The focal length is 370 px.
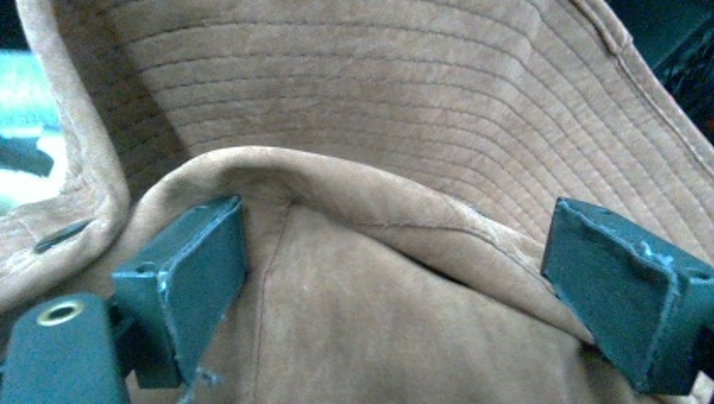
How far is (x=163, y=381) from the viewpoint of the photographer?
0.221ft

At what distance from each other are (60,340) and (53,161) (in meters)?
0.302

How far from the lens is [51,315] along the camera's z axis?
0.193 feet

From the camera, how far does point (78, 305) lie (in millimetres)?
60

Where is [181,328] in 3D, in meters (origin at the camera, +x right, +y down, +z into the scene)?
(-0.032, 0.023, 0.067)

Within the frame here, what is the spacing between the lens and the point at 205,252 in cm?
7.5

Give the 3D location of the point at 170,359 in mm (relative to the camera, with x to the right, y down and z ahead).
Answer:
(-34, 28, 66)

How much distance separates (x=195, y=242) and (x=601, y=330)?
86 millimetres

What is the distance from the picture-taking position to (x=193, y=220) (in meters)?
0.081

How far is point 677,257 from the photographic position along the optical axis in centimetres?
6.6

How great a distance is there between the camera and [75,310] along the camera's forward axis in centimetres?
5.9

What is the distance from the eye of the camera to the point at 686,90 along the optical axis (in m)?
1.396

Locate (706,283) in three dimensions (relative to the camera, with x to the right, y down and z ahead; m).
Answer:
(0.057, 0.013, 0.060)

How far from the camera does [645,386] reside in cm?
6.7
